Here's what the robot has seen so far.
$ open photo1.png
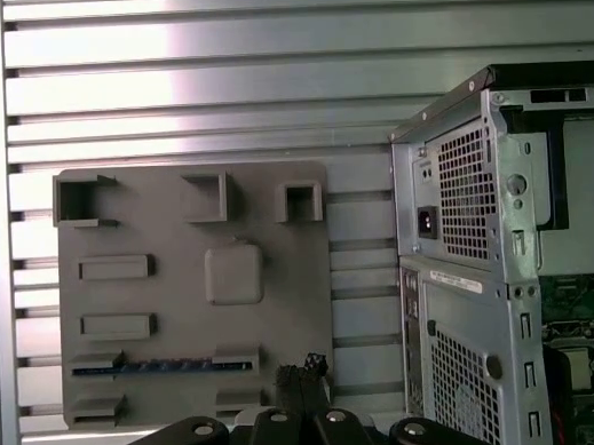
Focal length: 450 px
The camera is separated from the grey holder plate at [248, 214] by 36.5 cm.
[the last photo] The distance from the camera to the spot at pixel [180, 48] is 36.7 cm.
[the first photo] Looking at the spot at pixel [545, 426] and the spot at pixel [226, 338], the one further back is the spot at pixel [226, 338].
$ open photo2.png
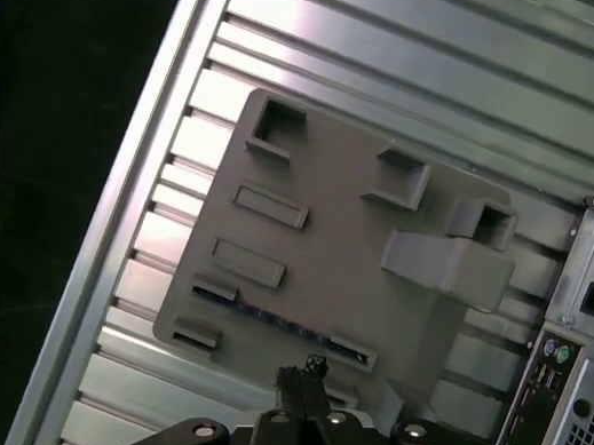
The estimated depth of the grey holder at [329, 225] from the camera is 34.7 cm.
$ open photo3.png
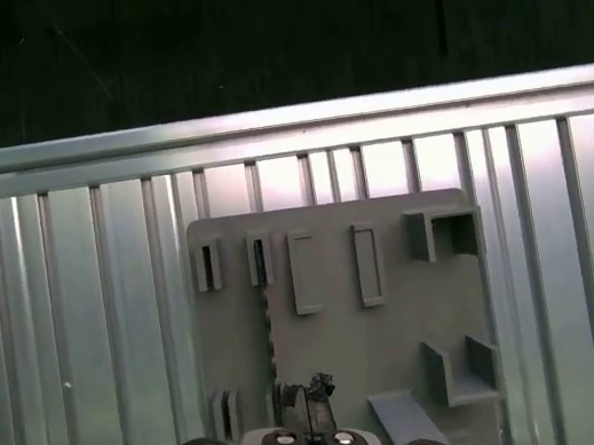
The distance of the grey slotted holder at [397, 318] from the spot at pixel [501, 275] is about 8.6 cm.
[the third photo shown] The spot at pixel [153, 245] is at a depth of 33.3 cm.
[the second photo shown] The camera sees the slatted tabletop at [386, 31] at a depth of 35.3 cm.
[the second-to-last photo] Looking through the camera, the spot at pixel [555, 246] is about 36.5 cm away.
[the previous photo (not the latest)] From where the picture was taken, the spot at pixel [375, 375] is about 35.3 cm away.
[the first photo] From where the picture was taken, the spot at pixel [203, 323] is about 36.2 cm away.
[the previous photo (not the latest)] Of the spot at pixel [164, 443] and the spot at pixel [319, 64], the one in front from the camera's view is the spot at pixel [164, 443].
